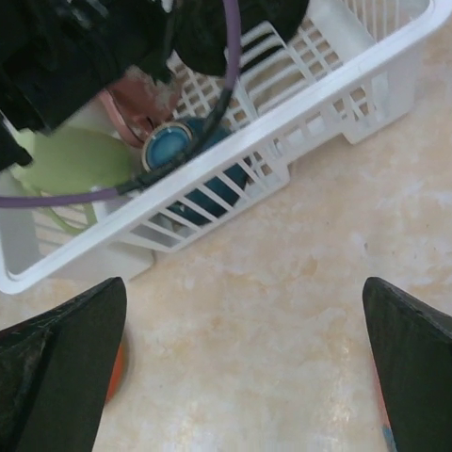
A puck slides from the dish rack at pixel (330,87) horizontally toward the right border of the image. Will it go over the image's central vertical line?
no
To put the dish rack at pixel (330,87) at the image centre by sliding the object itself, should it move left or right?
left
